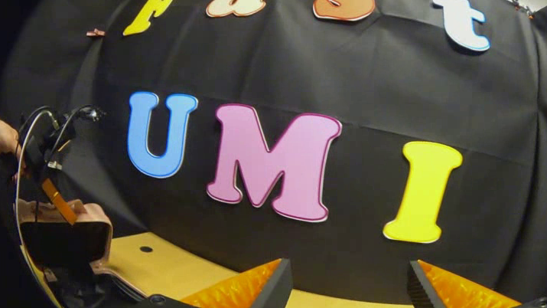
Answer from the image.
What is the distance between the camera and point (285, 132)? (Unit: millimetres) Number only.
633
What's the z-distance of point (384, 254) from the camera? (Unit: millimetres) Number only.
552
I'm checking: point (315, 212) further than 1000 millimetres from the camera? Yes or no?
No.
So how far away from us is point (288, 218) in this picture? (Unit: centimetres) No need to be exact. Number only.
64
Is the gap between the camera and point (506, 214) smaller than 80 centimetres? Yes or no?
Yes.
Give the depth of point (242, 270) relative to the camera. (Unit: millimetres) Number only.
732
